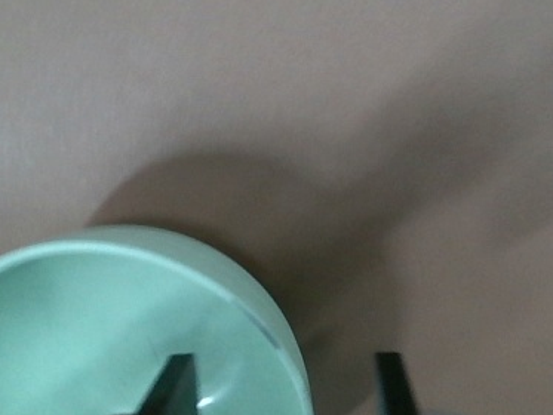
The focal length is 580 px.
### Is the bowl @ 113,352 less than 23 inches away from where the picture was taken?
(A) No
(B) Yes
B

### Taking depth into account, what's the distance between the surface at 100,103 and the bowl @ 113,352?
(A) 2.4 inches
(B) 3.8 inches
B

### For this image, determine the depth of the surface at 114,43.
(A) 8.2 inches
(B) 17.3 inches
(C) 36.3 inches
A

### How far away does the surface at 111,104 sit from the point where this was shot?
(A) 16.1 inches
(B) 8.6 inches
B

### What is the depth value of the surface at 448,314?
(A) 16.3 inches
(B) 4.9 inches
(C) 9.0 inches
C

### camera to the surface at 100,103 distance pls
(A) 8.6 inches
(B) 4.0 inches
A

